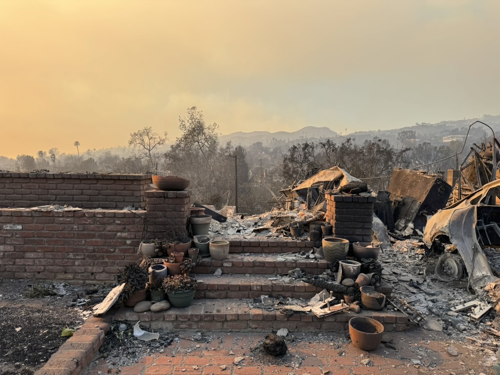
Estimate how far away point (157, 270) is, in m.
3.521
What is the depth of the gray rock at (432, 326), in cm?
329.3
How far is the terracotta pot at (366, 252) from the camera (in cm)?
381.8
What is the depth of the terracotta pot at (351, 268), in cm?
353.9
